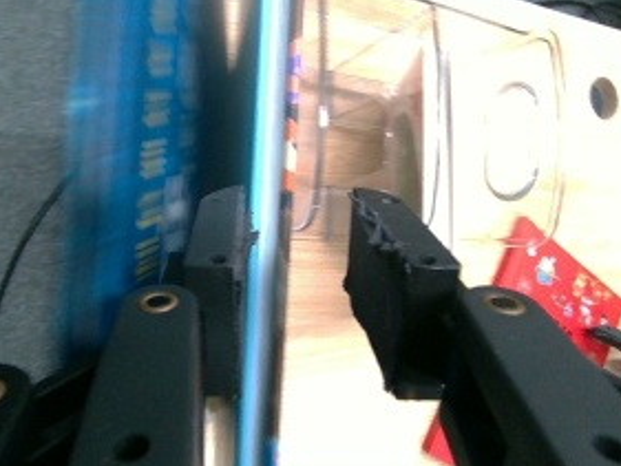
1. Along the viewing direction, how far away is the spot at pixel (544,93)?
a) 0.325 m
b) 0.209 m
a
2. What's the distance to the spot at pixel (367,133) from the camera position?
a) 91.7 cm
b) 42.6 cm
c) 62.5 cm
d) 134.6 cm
b
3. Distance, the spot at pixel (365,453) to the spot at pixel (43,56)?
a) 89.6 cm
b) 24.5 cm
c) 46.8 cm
a
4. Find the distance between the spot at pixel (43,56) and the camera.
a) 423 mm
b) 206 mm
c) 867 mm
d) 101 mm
c
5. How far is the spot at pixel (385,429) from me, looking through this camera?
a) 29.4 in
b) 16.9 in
b
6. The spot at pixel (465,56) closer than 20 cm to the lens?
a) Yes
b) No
b
